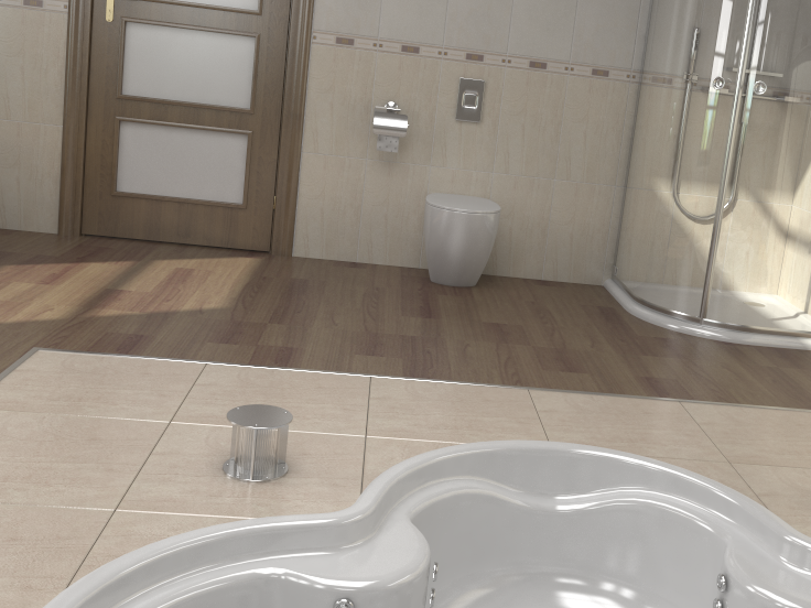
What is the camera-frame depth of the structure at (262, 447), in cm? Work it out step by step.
Edge pixels: (257, 404), (257, 481)
Actual span across the line of sight ≈ 18.0 cm
Apparent span = 481 - 404 = 77 px
Focal length ≈ 980 px
Distance = focal length * actual span / apparent span = 980 * 18.0 / 77 = 229.1 cm
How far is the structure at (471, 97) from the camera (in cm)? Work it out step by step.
Edge pixels: (472, 79), (468, 121)
Actual span across the line of sight ≈ 20.1 cm
Apparent span = sqrt((472 - 468)^2 + (121 - 79)^2) = 42 px
Distance = focal length * actual span / apparent span = 980 * 20.1 / 42 = 469.0 cm
